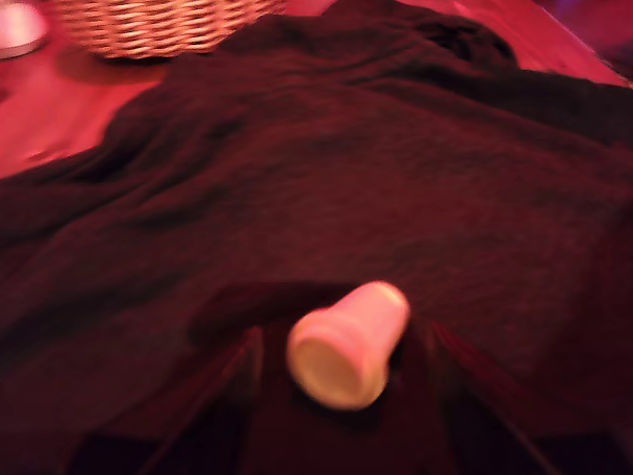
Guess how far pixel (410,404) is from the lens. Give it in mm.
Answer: 167 mm
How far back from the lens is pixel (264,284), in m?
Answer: 0.209 m
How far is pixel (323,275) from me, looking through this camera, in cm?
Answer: 21.2 cm
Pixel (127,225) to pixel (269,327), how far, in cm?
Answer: 8.2 cm
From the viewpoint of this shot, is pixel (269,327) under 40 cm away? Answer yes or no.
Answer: yes
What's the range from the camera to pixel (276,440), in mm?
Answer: 161 mm
